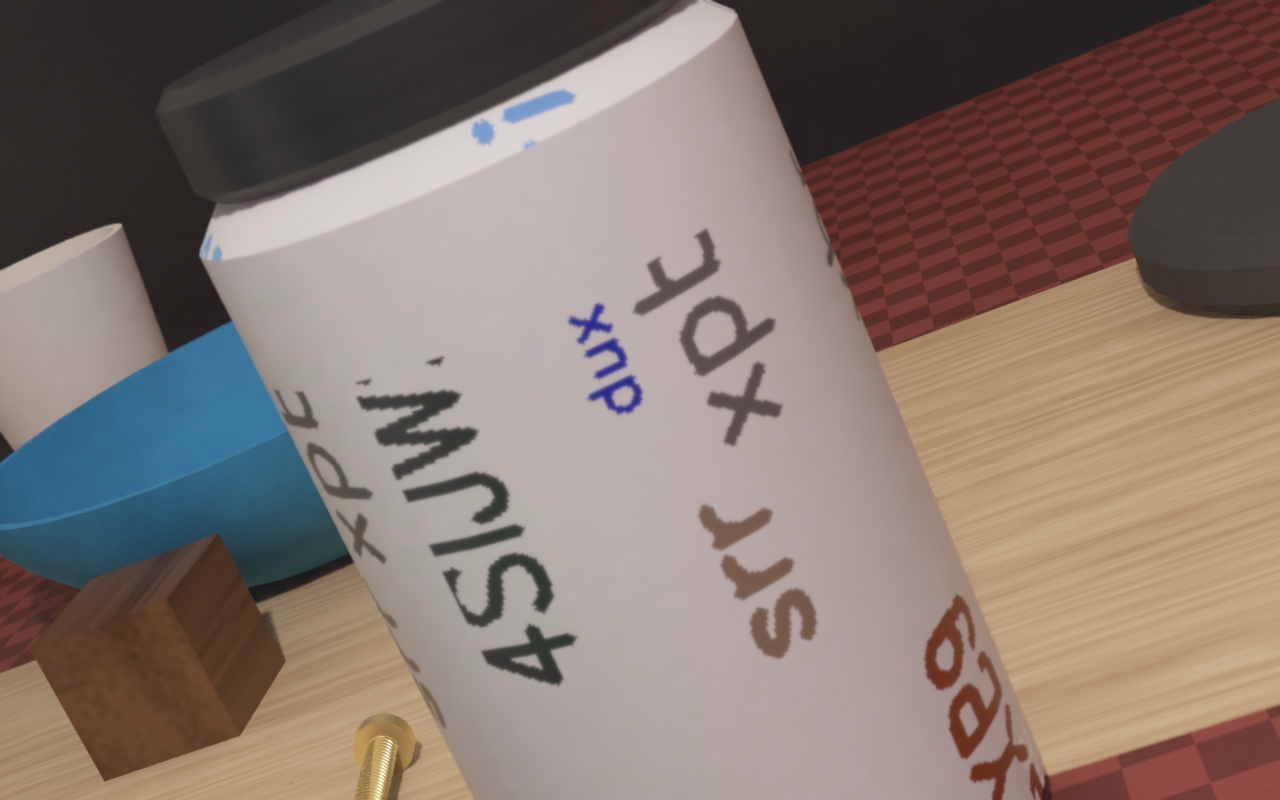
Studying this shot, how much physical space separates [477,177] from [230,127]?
1.21 inches

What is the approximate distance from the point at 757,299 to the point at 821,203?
432 mm

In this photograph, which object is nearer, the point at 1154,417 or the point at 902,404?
the point at 1154,417

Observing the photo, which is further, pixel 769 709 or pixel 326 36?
pixel 769 709

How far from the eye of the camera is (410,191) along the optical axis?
22.6cm

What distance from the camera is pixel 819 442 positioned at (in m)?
0.246

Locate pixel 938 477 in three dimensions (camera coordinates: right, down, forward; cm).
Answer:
(6.0, 1.6, 41.1)

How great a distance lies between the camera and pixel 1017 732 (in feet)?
0.899

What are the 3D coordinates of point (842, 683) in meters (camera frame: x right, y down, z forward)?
(0.025, 0.034, 0.249)

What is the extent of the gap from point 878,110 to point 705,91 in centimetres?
62.3

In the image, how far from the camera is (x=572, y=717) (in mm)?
247

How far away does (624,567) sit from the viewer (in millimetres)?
239

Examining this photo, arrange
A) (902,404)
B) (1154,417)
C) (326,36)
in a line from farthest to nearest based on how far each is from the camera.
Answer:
(902,404)
(1154,417)
(326,36)

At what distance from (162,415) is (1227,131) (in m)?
0.320

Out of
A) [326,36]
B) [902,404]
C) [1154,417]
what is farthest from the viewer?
[902,404]

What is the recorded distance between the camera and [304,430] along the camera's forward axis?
0.251 meters

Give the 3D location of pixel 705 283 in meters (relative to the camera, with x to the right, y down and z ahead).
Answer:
(0.008, -0.013, 0.236)

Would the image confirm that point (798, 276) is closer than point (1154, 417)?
Yes

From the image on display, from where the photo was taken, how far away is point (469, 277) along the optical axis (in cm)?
22.8

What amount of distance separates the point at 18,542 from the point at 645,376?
0.306m

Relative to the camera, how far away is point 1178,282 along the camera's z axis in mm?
429

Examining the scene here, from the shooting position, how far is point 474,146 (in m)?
0.227
